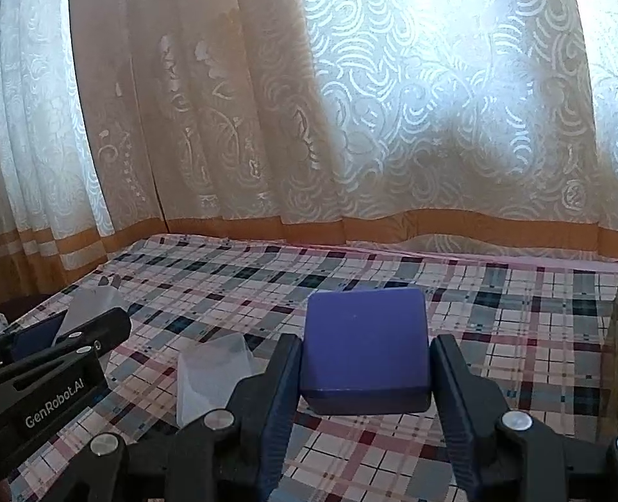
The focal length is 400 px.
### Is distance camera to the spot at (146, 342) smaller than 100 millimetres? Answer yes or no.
no

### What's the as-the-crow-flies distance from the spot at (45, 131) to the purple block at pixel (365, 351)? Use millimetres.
approximately 767 millimetres

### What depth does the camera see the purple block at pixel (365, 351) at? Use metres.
approximately 0.111 metres

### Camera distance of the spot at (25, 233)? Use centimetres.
approximately 84.7 centimetres

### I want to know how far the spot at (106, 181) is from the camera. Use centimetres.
approximately 58.2 centimetres

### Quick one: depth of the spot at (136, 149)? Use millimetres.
approximately 553 millimetres

